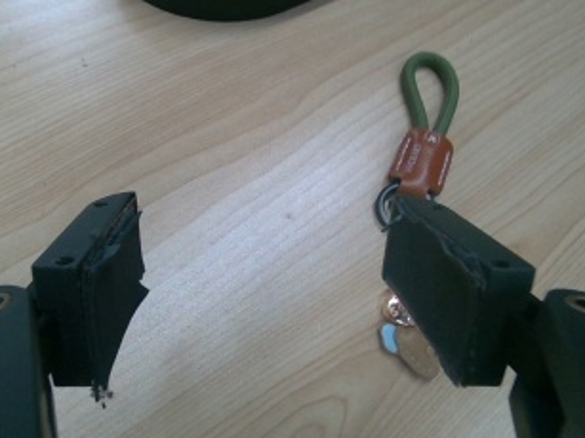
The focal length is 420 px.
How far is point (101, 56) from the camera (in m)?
0.228
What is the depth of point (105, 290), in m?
0.081
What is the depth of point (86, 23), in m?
0.238
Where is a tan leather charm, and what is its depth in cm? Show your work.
Pixel: (422, 162)
Edges: (397, 156), (447, 171)
Size in pixels = √((447 − 397)² + (171 − 156)²) = 52 px
Real size ≈ 2.4 cm
Depth = focal length × real size ÷ size in pixels = 420 × 2.4 ÷ 52 = 19.4 cm
